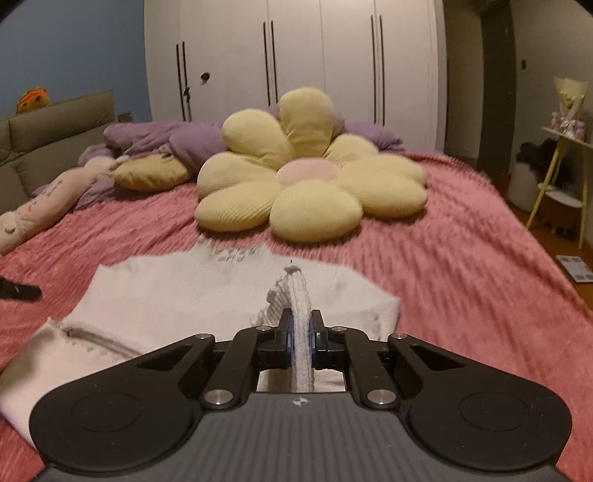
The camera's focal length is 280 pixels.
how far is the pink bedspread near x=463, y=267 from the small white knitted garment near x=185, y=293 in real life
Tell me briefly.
Approximately 0.368 m.

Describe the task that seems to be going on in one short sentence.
The gripper seems to be handling or folding a white garment on a bed.

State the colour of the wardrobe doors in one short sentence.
The wardrobe doors are white.

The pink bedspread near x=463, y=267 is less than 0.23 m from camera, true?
No

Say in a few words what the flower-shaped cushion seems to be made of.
Soft, ribbed fabric

